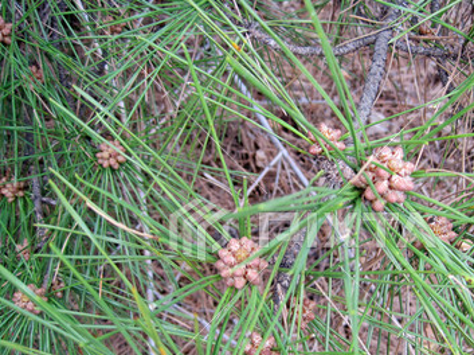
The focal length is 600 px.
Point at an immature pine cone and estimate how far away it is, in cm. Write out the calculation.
Pixel: (386, 178)
Edge pixels: (372, 207), (399, 147)
Apparent span = √((399 − 372)² + (207 − 147)²) = 66 px
True span ≈ 3.8 cm
Distance from the camera = focal length × true span ÷ apparent span = 600 × 3.8 ÷ 66 = 34.5 cm
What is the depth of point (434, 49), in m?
0.496
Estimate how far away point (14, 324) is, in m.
0.500
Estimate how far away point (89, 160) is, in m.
0.505
